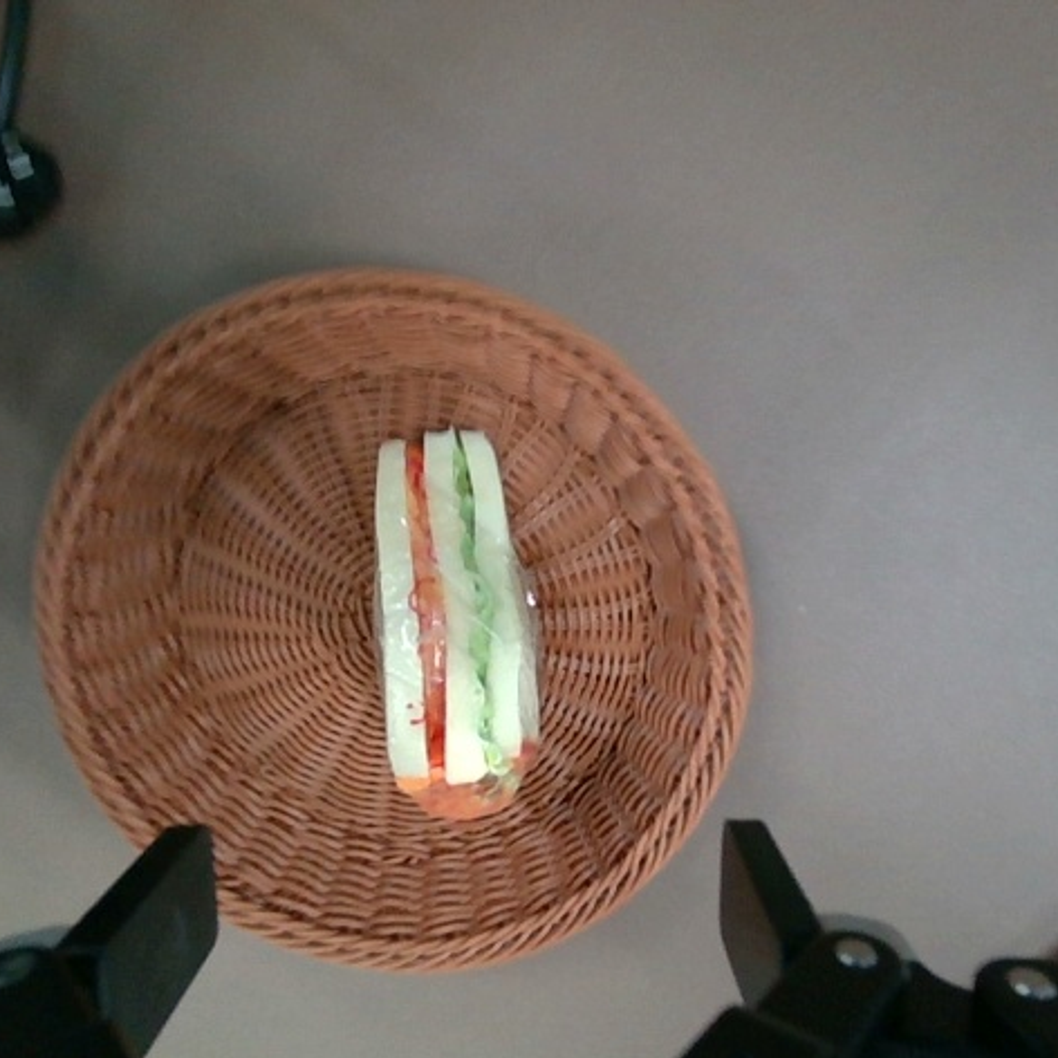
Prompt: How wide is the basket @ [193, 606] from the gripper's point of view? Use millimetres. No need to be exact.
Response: approx. 289 mm

